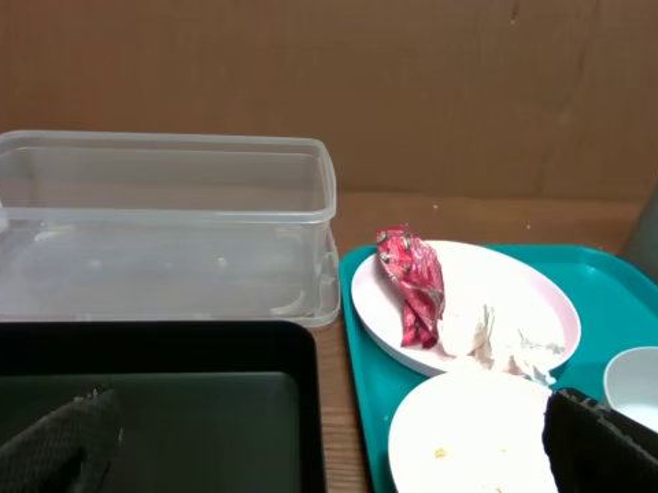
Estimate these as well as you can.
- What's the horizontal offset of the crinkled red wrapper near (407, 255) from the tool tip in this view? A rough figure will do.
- 0.07 m right.
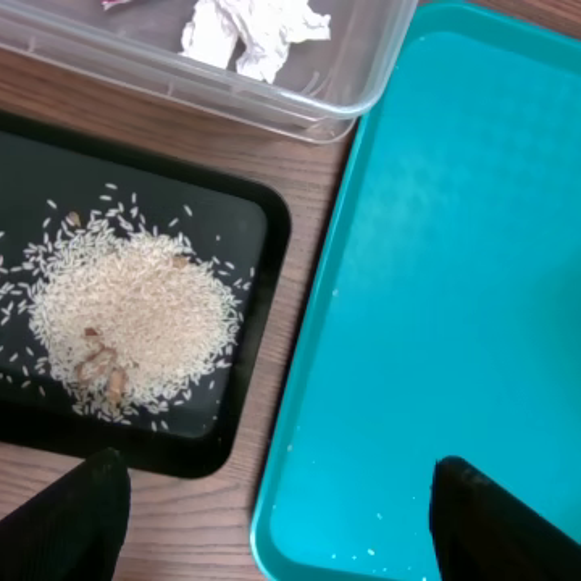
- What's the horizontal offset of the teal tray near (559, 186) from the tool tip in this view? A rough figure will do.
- 0.19 m right.
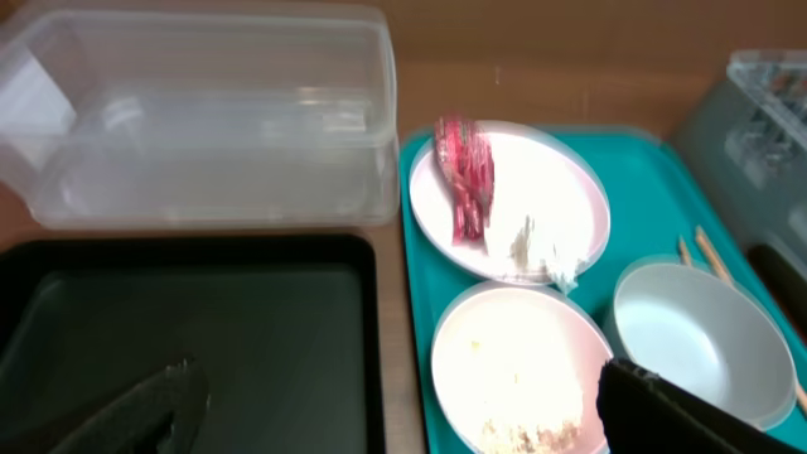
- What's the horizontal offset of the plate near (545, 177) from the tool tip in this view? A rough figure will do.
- 0.14 m right.
